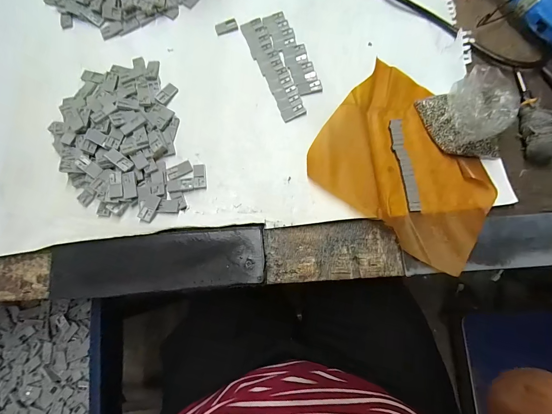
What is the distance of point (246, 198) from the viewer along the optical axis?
0.309 m

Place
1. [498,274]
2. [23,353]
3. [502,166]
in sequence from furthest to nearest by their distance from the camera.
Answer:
1. [498,274]
2. [23,353]
3. [502,166]

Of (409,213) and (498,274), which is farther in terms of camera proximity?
(498,274)

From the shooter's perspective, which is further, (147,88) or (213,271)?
(147,88)

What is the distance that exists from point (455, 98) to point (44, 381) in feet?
2.174

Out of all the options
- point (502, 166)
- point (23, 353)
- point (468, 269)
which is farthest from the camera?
point (23, 353)

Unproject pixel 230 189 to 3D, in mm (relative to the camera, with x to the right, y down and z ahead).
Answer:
(-51, -19, 312)

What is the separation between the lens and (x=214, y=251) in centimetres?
28.4

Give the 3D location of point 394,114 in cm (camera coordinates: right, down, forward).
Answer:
(13.9, -10.8, 32.9)

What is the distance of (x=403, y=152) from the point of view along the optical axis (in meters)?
0.310

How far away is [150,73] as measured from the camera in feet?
1.130

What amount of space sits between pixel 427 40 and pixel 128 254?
1.409 feet

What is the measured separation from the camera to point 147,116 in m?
0.324

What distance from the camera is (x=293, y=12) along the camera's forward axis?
1.188 feet

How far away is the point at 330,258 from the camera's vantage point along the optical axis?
11.50 inches

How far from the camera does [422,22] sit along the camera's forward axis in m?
0.358

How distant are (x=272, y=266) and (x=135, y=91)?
0.261 meters

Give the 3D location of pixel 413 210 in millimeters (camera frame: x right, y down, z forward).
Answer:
(145, 4, 298)

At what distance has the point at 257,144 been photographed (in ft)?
1.063

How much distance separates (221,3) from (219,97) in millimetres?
142

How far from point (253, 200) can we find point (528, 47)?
38.8cm

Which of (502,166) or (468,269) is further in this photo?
(502,166)

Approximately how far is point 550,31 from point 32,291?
0.647 m
